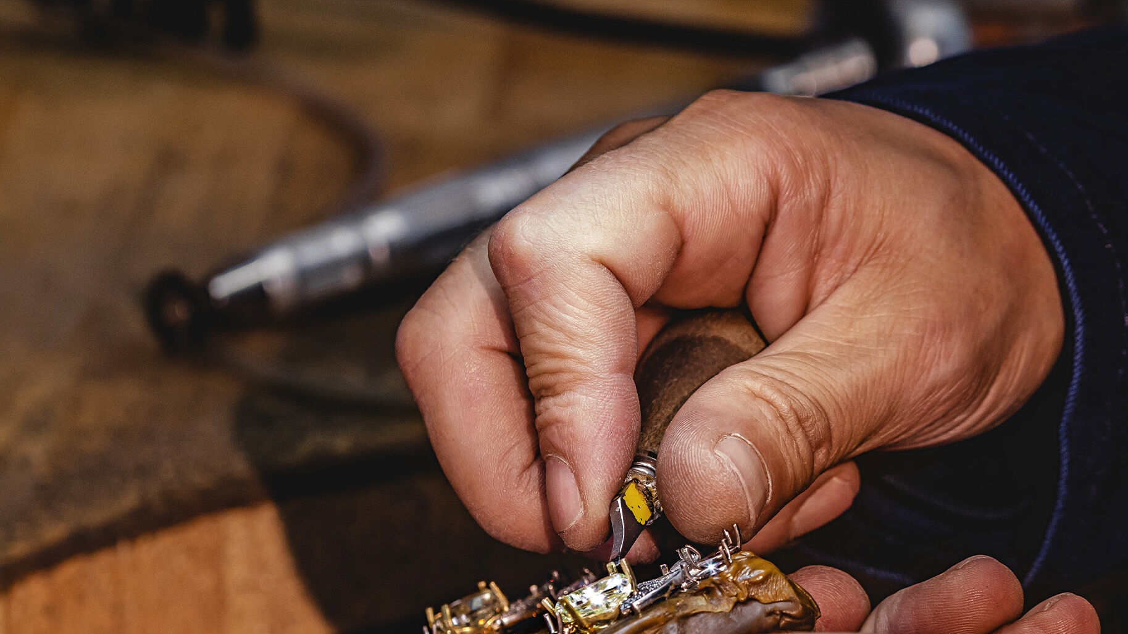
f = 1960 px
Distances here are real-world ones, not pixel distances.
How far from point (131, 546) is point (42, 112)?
17 cm.
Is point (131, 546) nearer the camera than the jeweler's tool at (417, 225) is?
Yes.
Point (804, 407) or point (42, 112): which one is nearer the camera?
Point (804, 407).
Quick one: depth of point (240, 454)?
33 cm.
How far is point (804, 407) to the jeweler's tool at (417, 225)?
15 cm.
